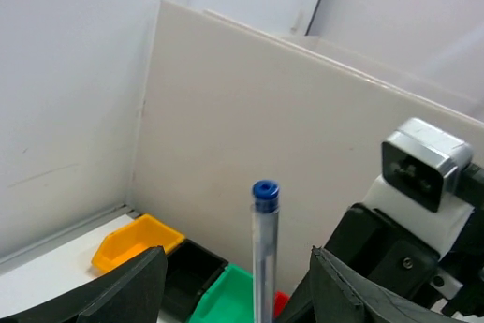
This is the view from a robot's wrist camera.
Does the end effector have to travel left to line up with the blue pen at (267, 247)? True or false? False
